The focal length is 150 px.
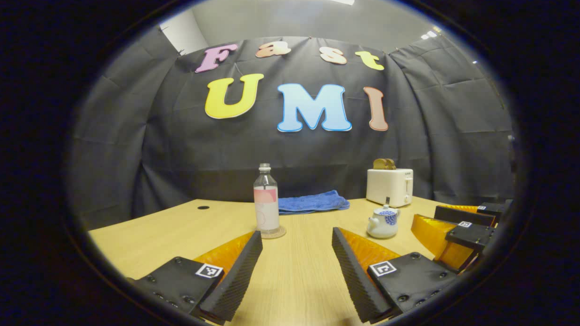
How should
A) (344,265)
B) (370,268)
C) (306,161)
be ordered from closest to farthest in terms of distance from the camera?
(370,268) → (344,265) → (306,161)

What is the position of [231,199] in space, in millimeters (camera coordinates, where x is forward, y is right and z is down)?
(747, -316, 225)

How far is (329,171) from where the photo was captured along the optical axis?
2.416ft

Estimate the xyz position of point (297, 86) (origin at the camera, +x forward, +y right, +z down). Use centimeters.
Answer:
(75.3, 4.1, -49.4)

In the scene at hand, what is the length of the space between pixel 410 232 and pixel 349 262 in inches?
13.76

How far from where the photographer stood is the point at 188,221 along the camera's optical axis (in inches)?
16.99

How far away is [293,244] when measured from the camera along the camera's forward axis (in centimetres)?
32.5

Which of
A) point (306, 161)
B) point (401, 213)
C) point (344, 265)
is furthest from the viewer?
point (306, 161)

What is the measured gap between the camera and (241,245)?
111 mm

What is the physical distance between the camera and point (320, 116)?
29.21 inches

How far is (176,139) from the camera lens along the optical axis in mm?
701

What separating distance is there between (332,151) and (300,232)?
1.607 ft

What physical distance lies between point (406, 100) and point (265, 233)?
1.236m

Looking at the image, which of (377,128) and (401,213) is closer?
(401,213)

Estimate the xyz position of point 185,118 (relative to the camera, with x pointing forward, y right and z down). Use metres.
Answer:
(0.711, -0.631, -0.309)

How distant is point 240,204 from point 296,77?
0.870 m

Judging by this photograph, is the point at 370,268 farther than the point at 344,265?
No

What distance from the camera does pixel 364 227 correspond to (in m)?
0.376

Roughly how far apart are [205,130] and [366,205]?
3.051ft

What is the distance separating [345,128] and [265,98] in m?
0.470

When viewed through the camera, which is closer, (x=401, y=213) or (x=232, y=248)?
(x=232, y=248)

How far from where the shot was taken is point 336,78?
0.765 metres

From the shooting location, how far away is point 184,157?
705 mm
